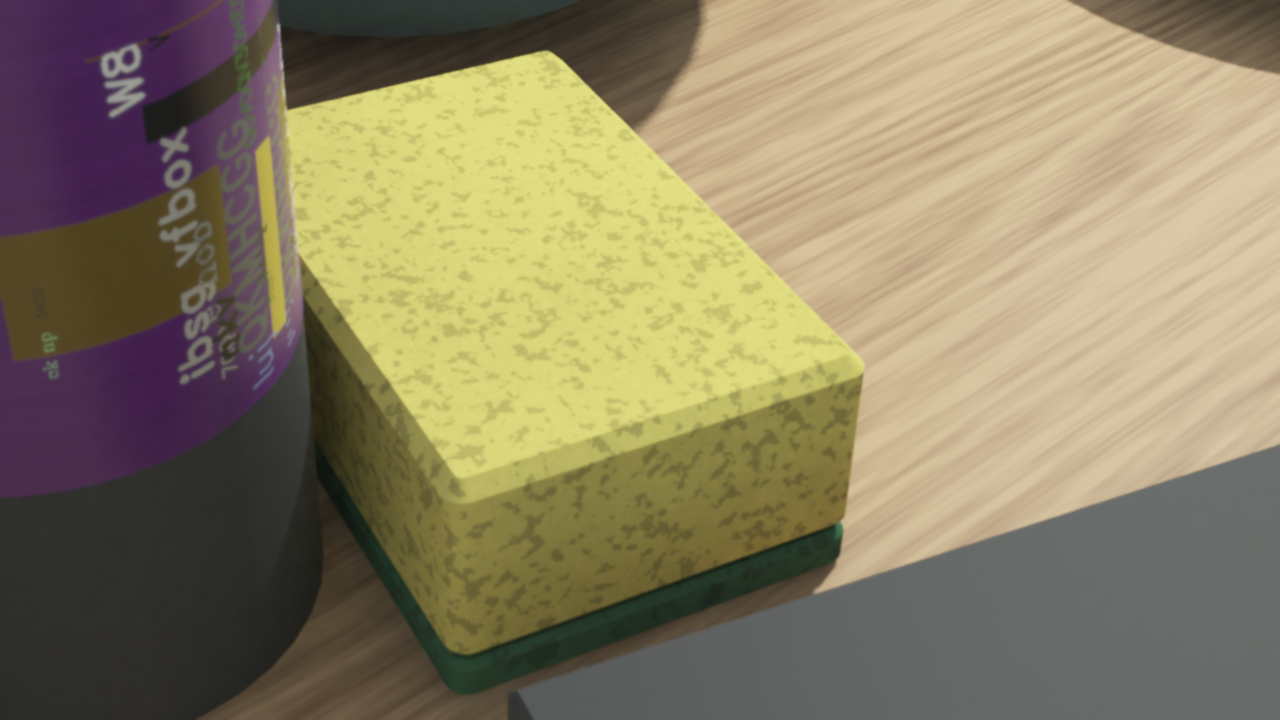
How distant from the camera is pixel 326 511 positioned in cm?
26.8

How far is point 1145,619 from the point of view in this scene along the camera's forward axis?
0.222 m

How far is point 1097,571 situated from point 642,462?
0.053 meters

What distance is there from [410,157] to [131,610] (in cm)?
8.0

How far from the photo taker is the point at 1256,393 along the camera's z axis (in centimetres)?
29.5

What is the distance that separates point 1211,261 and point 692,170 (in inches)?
3.37

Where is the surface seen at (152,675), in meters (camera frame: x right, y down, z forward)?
(-0.056, 0.036, 0.231)

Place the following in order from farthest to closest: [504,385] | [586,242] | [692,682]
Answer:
[586,242], [504,385], [692,682]

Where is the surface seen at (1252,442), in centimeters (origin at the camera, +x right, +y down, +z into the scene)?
(8.7, 1.2, 28.6)

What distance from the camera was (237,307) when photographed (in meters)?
0.213

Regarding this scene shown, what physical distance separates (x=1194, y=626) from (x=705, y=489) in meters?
0.058

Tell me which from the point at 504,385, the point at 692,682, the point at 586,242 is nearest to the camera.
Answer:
the point at 692,682

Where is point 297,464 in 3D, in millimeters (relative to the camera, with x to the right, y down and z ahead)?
(-40, 12, 238)

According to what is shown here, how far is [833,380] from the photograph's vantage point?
24.2cm

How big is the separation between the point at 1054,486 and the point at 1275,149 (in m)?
0.105

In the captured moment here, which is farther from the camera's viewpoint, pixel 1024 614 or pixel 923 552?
pixel 923 552

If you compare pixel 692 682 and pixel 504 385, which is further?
pixel 504 385

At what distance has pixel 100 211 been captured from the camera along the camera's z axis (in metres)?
0.193

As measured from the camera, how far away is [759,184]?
33.6 cm

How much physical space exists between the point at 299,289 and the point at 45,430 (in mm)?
38

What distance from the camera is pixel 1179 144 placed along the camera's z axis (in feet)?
1.149

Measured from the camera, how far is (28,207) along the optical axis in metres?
0.189

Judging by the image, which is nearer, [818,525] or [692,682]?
[692,682]
